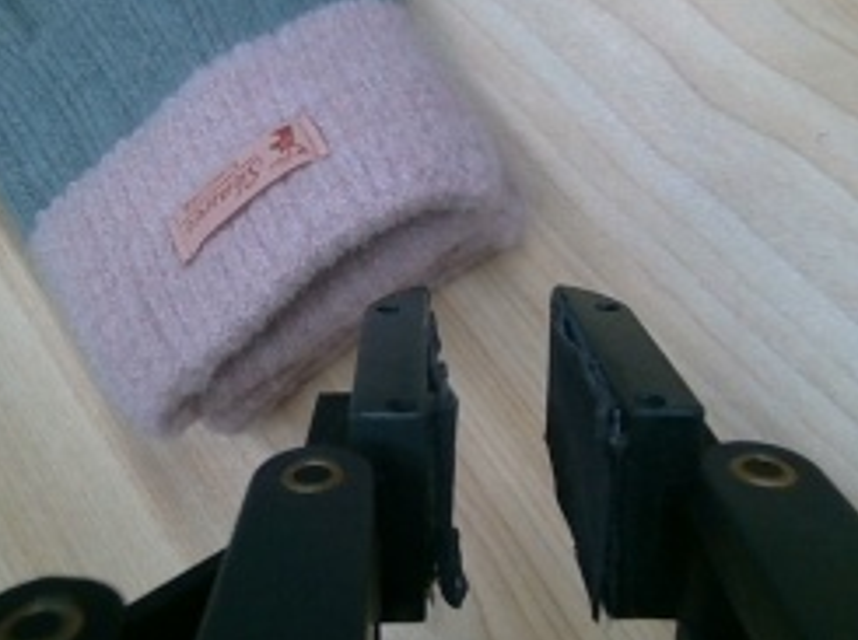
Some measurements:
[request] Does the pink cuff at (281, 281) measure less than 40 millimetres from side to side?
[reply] no
